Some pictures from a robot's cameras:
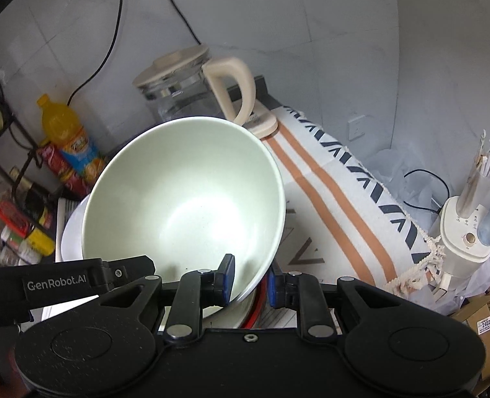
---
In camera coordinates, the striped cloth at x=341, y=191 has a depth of thirty-two centimetres.
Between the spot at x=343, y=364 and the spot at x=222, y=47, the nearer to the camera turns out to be the spot at x=343, y=364.
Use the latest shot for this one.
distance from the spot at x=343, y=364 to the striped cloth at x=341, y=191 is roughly thirty-one centimetres
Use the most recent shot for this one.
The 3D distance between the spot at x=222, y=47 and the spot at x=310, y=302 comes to fifty-six centimetres.
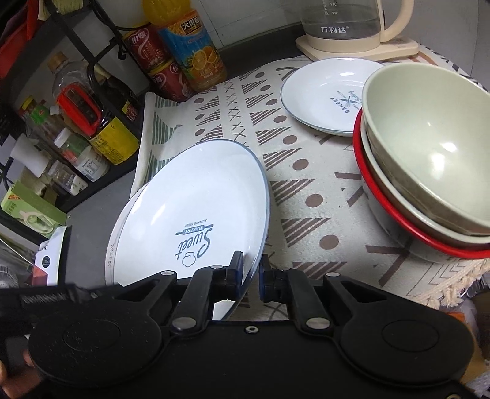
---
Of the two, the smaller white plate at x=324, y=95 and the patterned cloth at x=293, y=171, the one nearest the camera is the patterned cloth.
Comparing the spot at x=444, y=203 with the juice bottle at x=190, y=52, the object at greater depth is the juice bottle at x=190, y=52.
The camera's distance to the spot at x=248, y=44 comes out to forty centimetres.
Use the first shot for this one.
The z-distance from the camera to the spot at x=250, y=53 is fifty centimetres.
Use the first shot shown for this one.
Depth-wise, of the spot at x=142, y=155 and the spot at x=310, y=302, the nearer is the spot at x=310, y=302.
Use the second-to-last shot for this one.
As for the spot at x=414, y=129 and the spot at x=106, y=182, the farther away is the spot at x=414, y=129.
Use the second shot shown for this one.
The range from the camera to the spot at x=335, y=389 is three centimetres.
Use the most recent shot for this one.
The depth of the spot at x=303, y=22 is twenty-nine centimetres.
